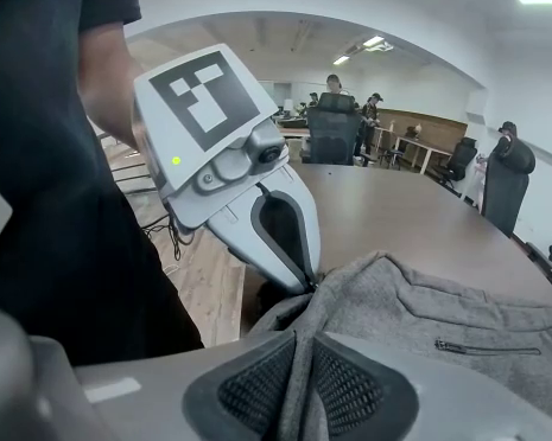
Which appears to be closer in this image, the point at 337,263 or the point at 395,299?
the point at 395,299

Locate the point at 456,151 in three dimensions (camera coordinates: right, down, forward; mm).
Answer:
(3137, -1391, 2200)

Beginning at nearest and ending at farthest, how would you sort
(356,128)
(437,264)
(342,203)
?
(437,264), (342,203), (356,128)

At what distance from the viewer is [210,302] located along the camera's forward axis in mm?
1017

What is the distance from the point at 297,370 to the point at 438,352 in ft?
0.522

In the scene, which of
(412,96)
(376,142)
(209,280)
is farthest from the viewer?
(376,142)

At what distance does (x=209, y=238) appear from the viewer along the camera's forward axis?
1537 mm

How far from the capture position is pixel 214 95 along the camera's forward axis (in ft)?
0.307

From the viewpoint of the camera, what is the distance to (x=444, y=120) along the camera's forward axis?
2457 mm

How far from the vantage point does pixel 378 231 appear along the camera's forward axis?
322 millimetres

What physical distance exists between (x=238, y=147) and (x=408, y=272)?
0.219m

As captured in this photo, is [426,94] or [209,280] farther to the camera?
[426,94]

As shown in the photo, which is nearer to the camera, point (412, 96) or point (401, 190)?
point (401, 190)

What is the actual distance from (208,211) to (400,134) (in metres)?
5.174

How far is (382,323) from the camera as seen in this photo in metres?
0.133

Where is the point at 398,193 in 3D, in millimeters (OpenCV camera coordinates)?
(377, -94, 484)

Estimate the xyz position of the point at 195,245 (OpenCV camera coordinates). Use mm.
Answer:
(-681, 201, 1466)

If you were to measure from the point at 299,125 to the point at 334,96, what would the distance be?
56.0cm

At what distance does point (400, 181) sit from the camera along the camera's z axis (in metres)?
0.579

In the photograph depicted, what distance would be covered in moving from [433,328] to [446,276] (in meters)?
0.152

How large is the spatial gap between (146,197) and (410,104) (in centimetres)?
543.7

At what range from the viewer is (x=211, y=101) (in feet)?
0.306

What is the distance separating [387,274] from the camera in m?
0.162
